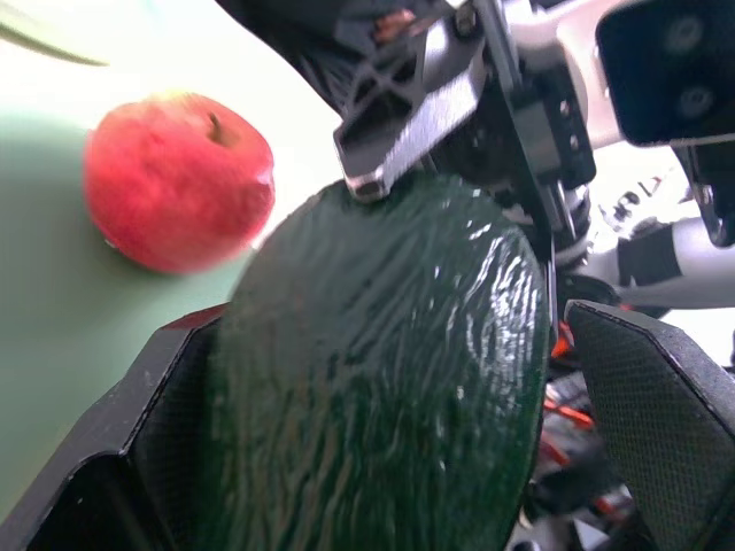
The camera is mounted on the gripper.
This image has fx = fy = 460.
Q: Camera distance of the pinkish-red apple near (x=179, y=184)?
A: 166 mm
Q: Distance between the spot at pixel (x=372, y=344) and the pinkish-red apple near (x=179, y=184) please
A: 131 mm
Q: What depth does the camera see the spot at pixel (x=372, y=344) at?
A: 64 mm
Q: For this image, determine the depth of the spot at pixel (x=256, y=493).
A: 62 mm
